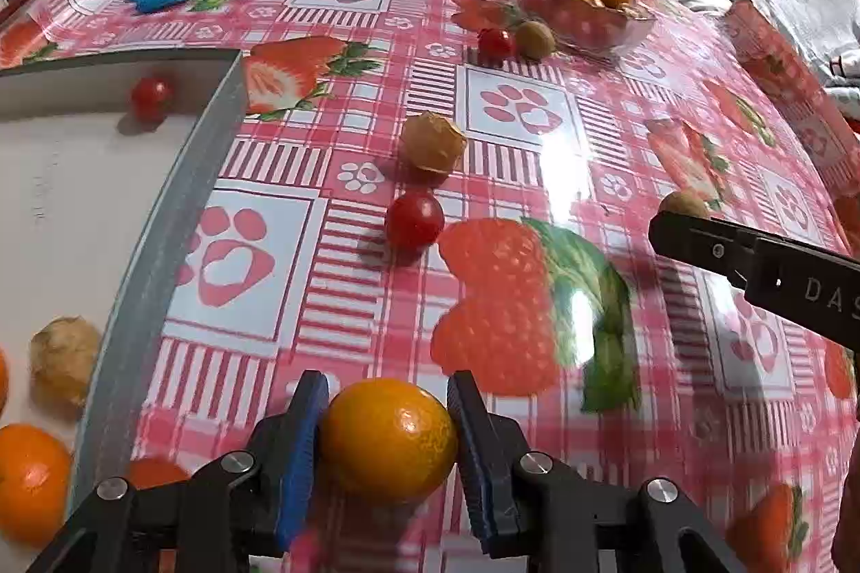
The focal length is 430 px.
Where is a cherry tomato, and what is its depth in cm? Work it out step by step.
Position in the image: (416, 217)
Endpoints: (414, 191), (414, 250)
Span in pixels = 250 − 191 = 59 px
True span ≈ 2.1 cm
Depth = focal length × true span / span in pixels = 430 × 2.1 / 59 = 15.3 cm
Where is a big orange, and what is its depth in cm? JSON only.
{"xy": [385, 434], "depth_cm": 9.1}
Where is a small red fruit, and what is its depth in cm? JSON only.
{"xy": [496, 46], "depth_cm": 22.9}
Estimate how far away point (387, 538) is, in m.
0.110
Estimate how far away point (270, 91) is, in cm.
20.4
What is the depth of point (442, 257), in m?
0.161
